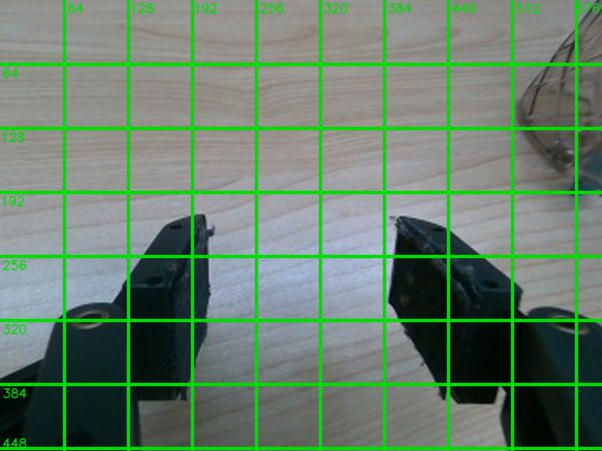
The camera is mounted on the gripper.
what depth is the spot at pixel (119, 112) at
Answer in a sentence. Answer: In this image, the depth of the spot at pixel (119, 112) is roughly 153 mm.
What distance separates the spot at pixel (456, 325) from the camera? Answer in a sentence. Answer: The camera's distance to the spot at pixel (456, 325) comes out to 78 mm.
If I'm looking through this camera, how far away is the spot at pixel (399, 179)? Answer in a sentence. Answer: The photo places the spot at pixel (399, 179) at a depth of 170 mm.
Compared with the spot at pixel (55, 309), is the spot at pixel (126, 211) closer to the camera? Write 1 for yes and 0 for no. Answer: 0
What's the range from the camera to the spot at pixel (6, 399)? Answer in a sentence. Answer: The range from the camera to the spot at pixel (6, 399) is 59 mm.
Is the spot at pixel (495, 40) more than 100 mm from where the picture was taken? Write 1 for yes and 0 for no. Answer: 1
